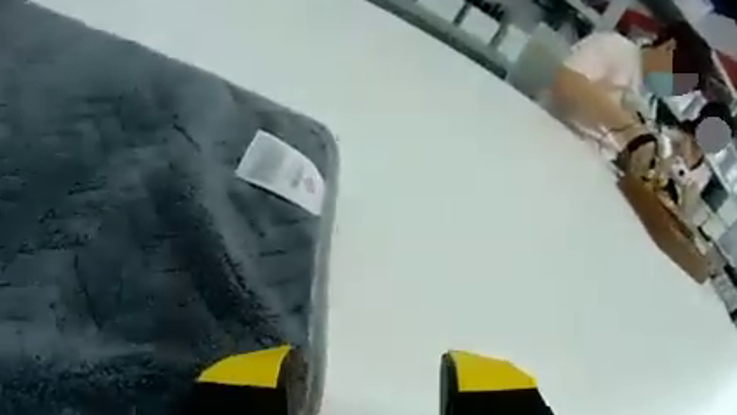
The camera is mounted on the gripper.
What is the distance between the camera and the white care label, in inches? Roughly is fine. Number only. 6
